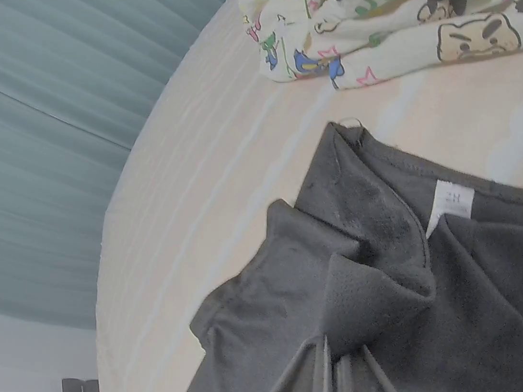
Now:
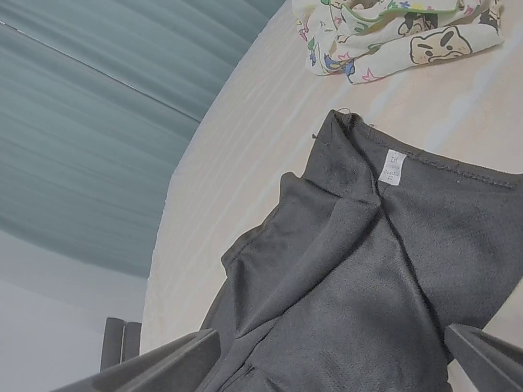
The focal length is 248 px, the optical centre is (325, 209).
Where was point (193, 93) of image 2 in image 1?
[121, 118]
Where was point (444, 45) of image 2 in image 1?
[488, 36]
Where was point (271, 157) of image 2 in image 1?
[229, 191]
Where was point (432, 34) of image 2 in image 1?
[468, 21]
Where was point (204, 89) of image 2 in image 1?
[133, 112]
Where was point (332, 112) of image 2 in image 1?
[331, 126]
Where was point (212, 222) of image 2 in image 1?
[160, 280]
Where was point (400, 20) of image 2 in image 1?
[420, 1]
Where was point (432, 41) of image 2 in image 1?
[471, 31]
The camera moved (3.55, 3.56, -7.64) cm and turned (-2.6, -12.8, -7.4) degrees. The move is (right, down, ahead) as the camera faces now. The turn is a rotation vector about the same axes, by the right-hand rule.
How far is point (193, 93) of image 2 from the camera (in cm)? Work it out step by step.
In image 1: (121, 118)
Lens distortion: too large to triangulate
Depth: about 134.8 cm
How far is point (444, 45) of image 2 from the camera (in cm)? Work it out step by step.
In image 1: (488, 36)
Lens distortion: too large to triangulate
Depth: about 15.6 cm
